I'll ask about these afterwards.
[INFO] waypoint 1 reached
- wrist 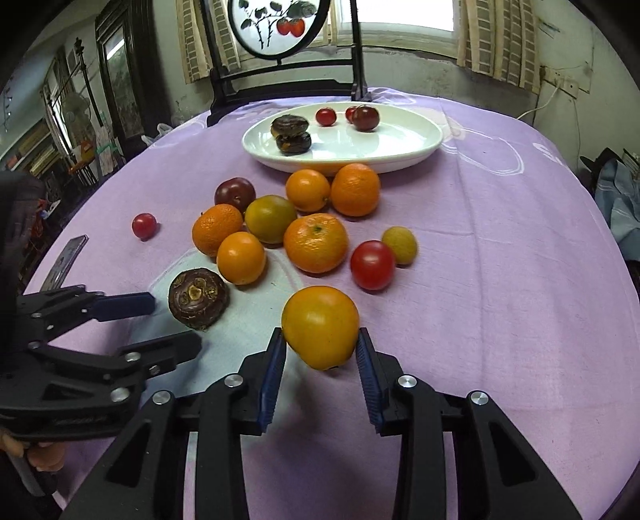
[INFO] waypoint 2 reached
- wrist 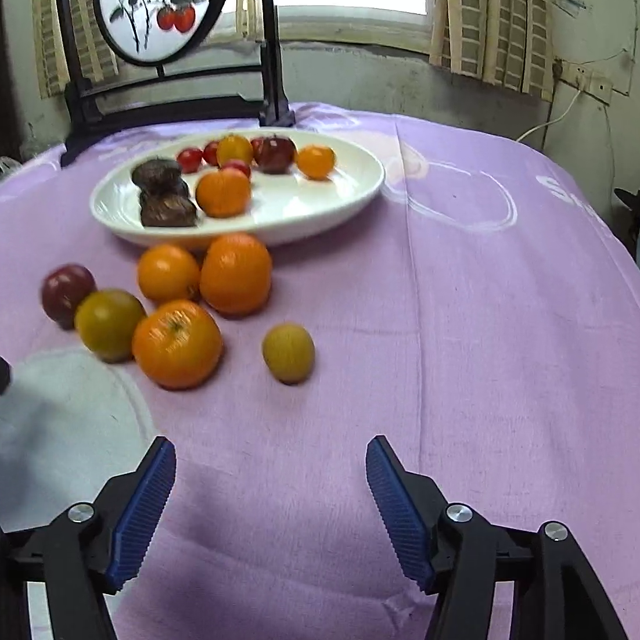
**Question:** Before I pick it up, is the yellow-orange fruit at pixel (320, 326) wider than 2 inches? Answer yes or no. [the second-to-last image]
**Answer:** No

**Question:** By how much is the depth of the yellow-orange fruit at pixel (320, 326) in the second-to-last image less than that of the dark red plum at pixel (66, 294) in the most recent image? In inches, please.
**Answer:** 3.4 inches

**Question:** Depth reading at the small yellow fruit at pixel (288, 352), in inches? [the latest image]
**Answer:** 6.4 inches

